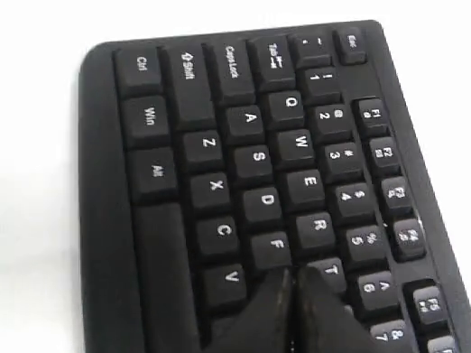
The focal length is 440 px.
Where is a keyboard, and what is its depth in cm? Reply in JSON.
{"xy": [244, 153], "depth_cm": 17.9}
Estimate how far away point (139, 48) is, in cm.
19.0
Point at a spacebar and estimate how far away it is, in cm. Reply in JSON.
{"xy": [171, 329], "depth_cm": 15.6}
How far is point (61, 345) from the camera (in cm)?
16.6
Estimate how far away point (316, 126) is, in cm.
19.0
